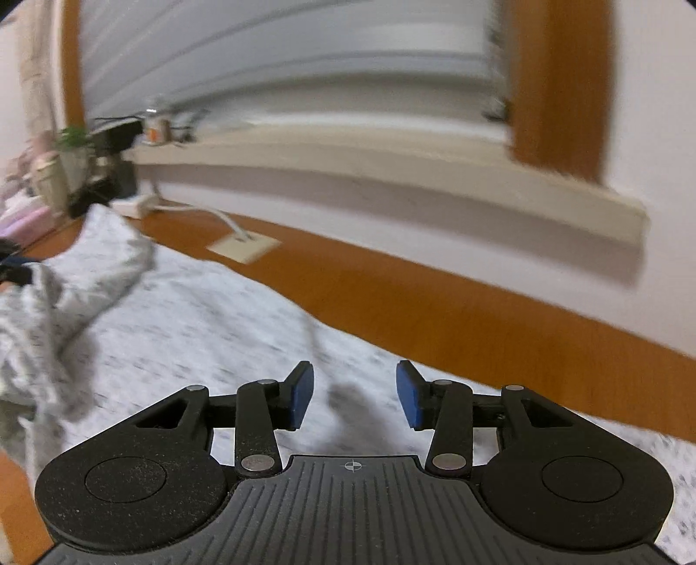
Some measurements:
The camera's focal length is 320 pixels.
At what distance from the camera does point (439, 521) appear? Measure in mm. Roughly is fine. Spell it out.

forty-one millimetres

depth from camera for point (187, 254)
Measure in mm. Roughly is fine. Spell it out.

three hundred twenty-eight millimetres

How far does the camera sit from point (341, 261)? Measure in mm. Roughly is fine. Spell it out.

three hundred three millimetres

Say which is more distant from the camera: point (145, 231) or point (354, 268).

point (145, 231)

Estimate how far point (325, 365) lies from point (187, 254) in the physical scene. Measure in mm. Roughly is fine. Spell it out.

two hundred thirty-eight millimetres

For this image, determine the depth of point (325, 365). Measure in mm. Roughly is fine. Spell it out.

one hundred eighty-six millimetres

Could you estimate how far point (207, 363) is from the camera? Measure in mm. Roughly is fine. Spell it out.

one hundred eighty-four millimetres

